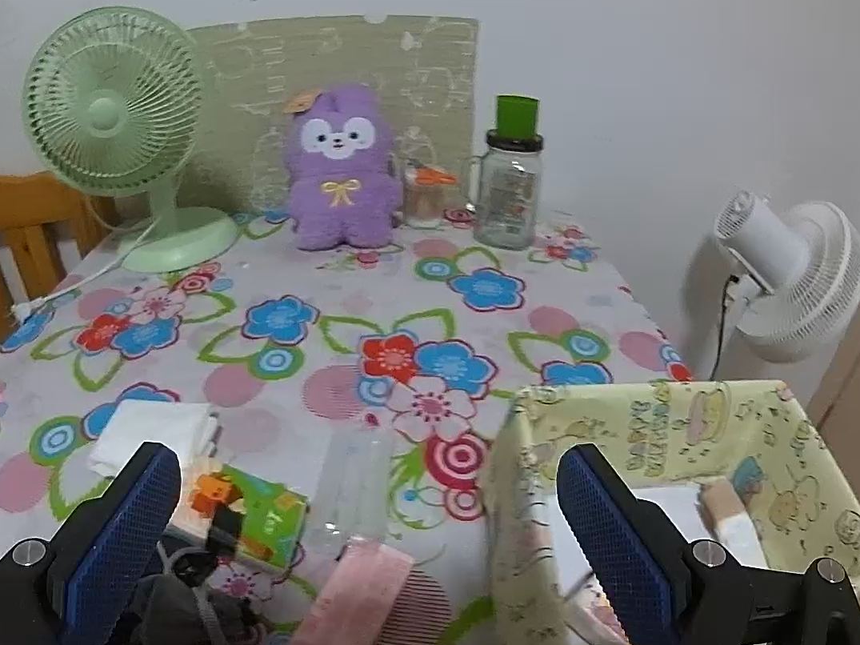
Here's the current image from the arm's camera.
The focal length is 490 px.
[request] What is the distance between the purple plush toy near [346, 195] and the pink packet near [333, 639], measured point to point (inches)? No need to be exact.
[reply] about 19 inches
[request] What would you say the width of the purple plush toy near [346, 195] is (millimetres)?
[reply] about 124 millimetres
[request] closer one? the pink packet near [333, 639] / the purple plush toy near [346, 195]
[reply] the pink packet
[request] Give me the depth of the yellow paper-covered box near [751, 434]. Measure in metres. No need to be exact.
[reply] about 0.25 metres
